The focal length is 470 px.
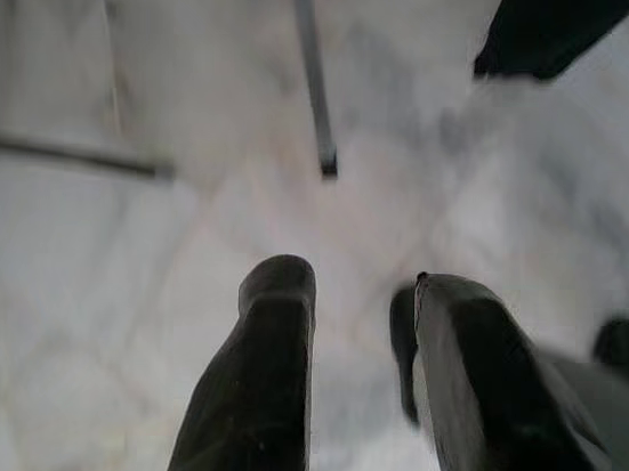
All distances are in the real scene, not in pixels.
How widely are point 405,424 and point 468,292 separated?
0.62m

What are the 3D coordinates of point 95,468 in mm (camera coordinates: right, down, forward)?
(-317, 337, 675)

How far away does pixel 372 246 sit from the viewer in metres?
0.64

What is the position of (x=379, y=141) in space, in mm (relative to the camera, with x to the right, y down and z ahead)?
(91, -130, 645)

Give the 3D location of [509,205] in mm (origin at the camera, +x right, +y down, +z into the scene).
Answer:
(267, -40, 629)

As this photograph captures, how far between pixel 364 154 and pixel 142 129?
325 mm

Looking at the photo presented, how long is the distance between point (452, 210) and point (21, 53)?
2.359 feet

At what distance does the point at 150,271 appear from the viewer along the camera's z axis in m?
0.67

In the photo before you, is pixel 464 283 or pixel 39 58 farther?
pixel 39 58

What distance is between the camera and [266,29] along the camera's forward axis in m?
0.67

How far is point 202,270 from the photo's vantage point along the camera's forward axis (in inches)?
26.08

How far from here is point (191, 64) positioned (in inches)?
26.74

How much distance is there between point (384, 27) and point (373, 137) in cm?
15.7

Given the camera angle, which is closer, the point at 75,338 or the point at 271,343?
the point at 271,343

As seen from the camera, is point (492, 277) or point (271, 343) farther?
point (492, 277)

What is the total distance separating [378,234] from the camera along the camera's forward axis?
2.107 feet

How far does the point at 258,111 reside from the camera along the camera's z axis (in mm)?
659

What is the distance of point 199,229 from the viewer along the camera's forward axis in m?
0.66

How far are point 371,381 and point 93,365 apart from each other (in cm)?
40.0

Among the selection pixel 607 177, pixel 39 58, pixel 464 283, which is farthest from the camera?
pixel 39 58

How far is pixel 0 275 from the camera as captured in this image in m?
0.72

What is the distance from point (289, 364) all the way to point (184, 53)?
70.8 centimetres

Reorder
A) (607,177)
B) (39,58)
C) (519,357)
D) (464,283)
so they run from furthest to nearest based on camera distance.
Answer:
(39,58) → (607,177) → (464,283) → (519,357)
